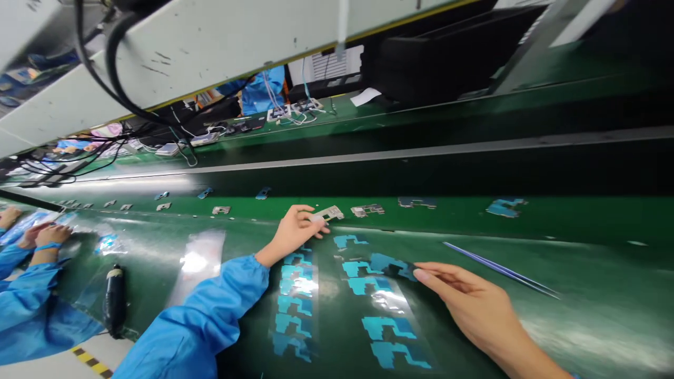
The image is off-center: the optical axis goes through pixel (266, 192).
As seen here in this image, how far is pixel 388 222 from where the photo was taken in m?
0.383

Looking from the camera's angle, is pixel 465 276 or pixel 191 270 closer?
pixel 465 276

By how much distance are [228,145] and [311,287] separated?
97.8cm

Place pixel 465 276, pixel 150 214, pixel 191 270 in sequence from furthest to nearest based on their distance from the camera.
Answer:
pixel 150 214
pixel 191 270
pixel 465 276

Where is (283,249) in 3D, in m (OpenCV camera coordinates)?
(0.032, 0.145, 0.322)

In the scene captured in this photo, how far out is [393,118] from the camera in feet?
2.138

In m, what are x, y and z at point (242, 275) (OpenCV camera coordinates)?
(-0.046, 0.204, 0.310)

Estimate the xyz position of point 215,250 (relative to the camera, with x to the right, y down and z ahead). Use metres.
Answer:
(-0.144, 0.216, 0.470)

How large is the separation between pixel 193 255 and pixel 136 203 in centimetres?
58.5

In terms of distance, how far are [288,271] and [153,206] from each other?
27.65 inches

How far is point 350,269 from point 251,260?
201 mm

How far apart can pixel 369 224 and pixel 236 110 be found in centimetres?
173.5

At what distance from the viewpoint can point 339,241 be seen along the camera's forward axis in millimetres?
381

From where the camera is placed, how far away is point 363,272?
0.329 metres

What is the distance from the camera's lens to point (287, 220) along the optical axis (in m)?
0.352

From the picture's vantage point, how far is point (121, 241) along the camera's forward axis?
0.648 metres

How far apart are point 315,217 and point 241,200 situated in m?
0.312

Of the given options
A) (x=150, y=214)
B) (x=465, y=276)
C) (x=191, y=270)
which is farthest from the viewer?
(x=150, y=214)

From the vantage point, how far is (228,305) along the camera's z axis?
0.939 ft

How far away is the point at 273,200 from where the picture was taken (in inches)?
21.85

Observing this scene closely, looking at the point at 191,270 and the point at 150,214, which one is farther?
the point at 150,214

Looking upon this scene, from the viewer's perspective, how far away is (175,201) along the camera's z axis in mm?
734

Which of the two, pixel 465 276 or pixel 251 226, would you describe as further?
pixel 251 226
